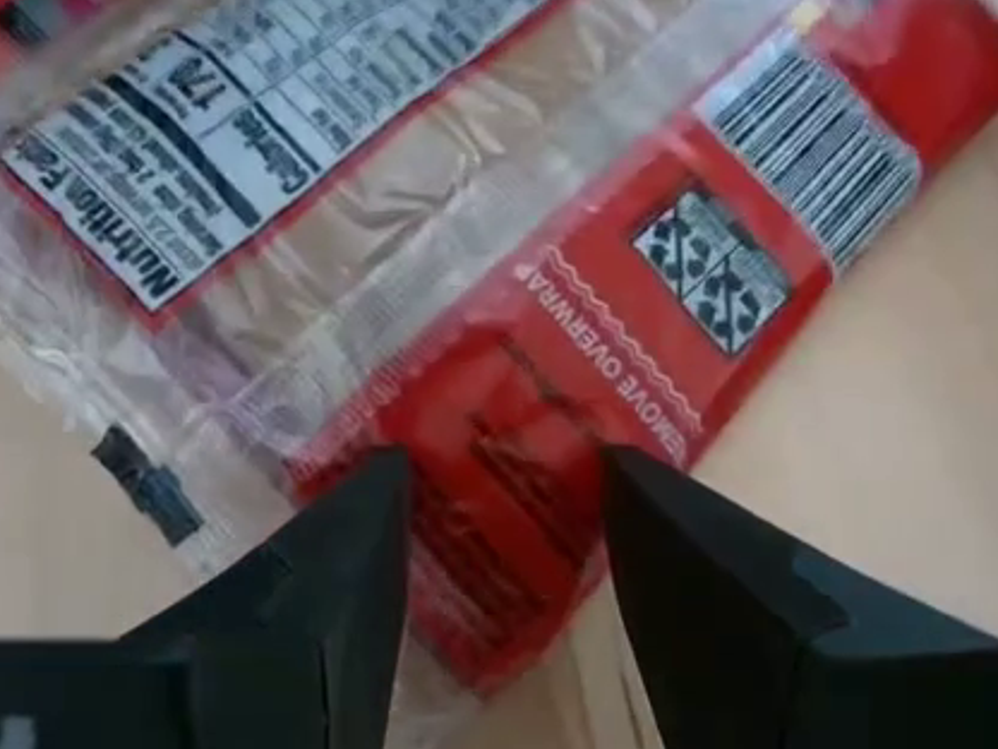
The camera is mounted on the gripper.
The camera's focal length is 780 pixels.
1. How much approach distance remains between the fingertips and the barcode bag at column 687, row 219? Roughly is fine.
about 3 centimeters
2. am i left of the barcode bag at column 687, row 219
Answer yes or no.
yes
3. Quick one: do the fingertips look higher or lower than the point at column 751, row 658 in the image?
higher
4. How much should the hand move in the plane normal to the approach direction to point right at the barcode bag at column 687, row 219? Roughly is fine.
right 3 centimeters, up 3 centimeters
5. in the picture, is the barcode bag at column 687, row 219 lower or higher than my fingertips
higher
